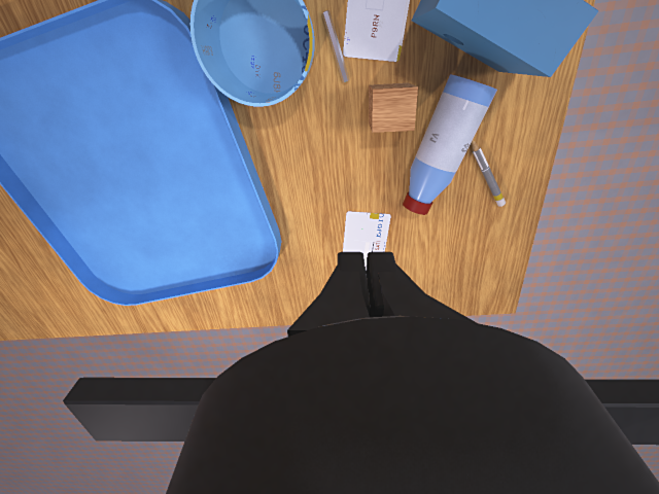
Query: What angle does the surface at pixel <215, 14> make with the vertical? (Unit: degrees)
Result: 5
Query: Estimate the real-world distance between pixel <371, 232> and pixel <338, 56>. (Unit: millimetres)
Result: 194
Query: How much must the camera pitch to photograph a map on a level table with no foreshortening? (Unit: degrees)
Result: 31
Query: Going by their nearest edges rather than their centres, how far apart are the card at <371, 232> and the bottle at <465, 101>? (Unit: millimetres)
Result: 27
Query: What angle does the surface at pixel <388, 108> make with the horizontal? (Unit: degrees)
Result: 0
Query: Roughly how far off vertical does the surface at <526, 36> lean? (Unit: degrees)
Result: 90
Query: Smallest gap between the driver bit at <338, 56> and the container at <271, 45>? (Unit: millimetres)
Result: 11
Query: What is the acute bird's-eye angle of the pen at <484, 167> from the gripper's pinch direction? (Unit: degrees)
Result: 55
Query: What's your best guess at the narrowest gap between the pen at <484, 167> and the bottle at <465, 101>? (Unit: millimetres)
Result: 11
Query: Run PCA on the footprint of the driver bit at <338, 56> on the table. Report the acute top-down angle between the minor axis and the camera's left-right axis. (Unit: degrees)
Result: 23
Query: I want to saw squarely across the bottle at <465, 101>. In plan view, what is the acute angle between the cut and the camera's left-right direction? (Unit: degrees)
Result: 13
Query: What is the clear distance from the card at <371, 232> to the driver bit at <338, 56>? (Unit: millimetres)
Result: 139
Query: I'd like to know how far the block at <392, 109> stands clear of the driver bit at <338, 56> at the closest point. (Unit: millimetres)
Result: 20
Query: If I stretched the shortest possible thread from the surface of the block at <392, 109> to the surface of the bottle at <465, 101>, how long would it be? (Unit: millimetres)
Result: 19
